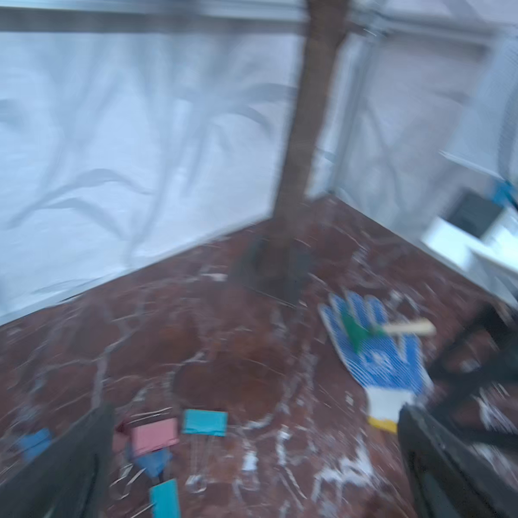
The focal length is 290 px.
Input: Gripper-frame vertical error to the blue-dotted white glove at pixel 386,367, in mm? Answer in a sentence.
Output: In the end effector's frame, the vertical correction needed to align with the blue-dotted white glove at pixel 386,367 is 252 mm down.
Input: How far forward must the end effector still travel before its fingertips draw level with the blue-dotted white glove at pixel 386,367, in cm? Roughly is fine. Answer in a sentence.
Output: In the pointing direction, the distance still to close between the jaws and the blue-dotted white glove at pixel 386,367 is 26 cm.
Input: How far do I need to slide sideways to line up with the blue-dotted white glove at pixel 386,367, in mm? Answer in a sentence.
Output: Measured left/right from the fingertips, the blue-dotted white glove at pixel 386,367 sits 202 mm right.
